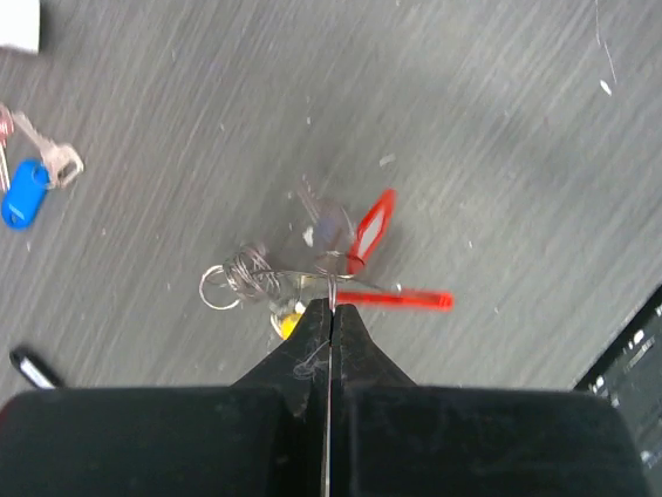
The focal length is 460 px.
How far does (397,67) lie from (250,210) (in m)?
0.118

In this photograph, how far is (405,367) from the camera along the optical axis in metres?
0.291

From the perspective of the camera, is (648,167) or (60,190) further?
(60,190)

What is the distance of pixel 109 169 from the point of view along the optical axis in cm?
28.2

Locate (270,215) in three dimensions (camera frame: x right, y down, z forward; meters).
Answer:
(-0.037, -0.020, 0.279)

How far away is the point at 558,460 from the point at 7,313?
366 millimetres

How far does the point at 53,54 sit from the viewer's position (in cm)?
27.0

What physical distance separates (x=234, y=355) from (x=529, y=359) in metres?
0.188

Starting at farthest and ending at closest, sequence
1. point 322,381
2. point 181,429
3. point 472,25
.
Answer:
point 472,25, point 322,381, point 181,429

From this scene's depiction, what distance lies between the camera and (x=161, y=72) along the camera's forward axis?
0.267 m

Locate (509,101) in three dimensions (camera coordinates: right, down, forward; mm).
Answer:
(98, -81, 253)

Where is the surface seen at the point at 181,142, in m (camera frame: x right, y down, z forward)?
(-0.089, -0.063, 0.274)

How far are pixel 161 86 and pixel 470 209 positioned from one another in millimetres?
194

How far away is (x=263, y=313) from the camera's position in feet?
0.961

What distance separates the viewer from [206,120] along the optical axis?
270 mm

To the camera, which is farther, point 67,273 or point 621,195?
point 67,273

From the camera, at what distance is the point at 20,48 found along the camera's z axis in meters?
0.271

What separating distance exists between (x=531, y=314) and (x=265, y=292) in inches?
6.47

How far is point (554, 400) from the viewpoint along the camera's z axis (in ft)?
0.112

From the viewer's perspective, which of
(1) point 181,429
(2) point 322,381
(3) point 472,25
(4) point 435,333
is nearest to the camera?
(1) point 181,429

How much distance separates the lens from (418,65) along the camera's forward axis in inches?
9.98

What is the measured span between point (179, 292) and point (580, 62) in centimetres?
26.9

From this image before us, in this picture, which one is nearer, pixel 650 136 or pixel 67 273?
pixel 650 136
